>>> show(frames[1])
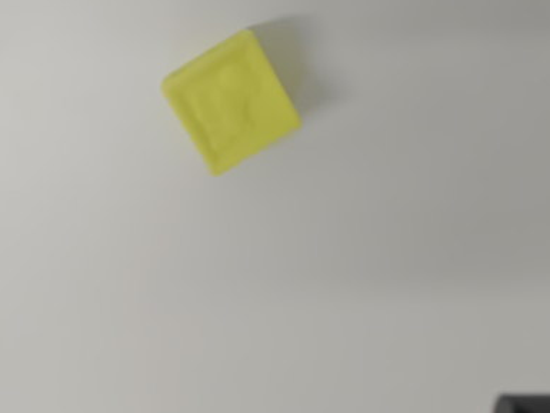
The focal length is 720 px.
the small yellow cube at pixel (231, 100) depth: 0.364 m
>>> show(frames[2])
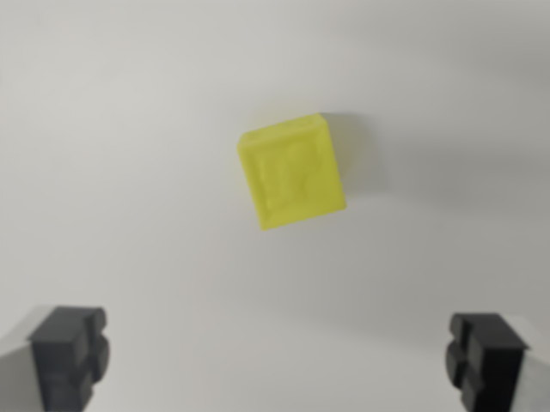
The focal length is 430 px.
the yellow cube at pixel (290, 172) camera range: 0.253 m
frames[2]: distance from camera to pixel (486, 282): 0.325 m
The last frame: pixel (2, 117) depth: 0.297 m
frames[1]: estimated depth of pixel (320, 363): 0.461 m
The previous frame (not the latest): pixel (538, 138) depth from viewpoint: 0.433 m
